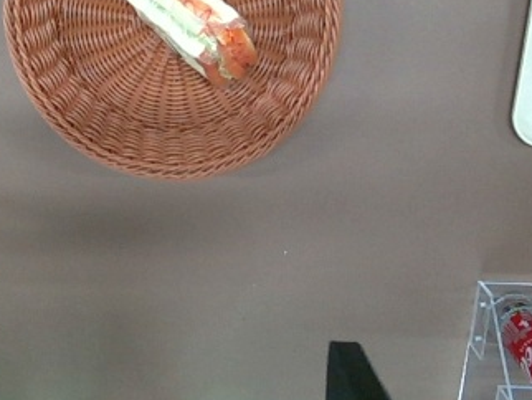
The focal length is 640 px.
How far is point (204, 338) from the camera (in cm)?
69.7
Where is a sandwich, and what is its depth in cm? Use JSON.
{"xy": [184, 10], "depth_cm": 50.1}
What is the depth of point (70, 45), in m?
0.607
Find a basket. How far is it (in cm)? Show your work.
Position in the image: (71, 71)
Edges: (4, 6), (342, 6)
Size in pixels = 342 - 4 = 338 px
Physical size ~ 29.3 cm
Distance from the camera = focal length * physical size / size in pixels = 640 * 29.3 / 338 = 55.5 cm
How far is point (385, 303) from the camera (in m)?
0.676
